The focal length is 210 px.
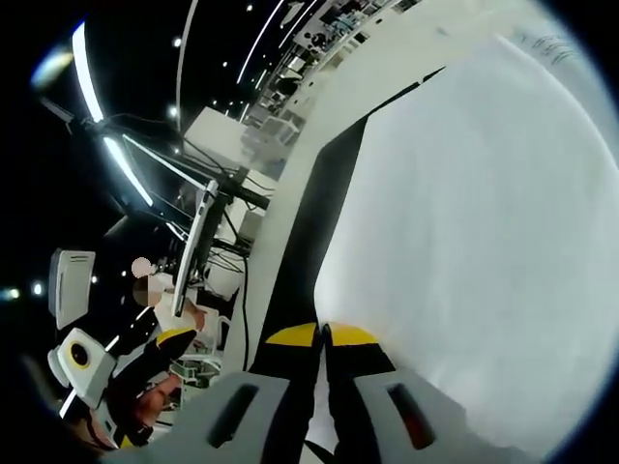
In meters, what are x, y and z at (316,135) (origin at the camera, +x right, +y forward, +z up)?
(-0.001, 0.348, 0.187)

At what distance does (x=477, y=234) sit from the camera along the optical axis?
0.06 m

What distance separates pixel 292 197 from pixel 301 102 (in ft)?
8.18

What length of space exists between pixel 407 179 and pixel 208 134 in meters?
4.64

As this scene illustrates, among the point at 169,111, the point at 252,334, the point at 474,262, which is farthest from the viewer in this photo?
the point at 169,111

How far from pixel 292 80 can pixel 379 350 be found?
5003mm

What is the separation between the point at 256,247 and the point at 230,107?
5011 millimetres

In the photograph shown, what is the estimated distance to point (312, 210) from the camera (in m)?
0.22

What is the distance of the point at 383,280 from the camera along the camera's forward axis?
0.10 metres

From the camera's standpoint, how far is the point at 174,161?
0.30 m

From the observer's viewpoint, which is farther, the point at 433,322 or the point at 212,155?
the point at 212,155

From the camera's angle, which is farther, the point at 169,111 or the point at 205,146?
the point at 205,146

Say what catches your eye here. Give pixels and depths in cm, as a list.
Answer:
- white page (465, 214): 7.1 cm
- black folder (318, 222): 19.4 cm

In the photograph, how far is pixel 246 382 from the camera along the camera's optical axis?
50 mm

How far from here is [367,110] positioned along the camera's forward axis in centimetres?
21.0

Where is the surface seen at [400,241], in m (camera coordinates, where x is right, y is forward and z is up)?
(0.044, 0.100, -0.002)

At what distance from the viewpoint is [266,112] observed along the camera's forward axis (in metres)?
3.90

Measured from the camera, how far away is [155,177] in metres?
0.35
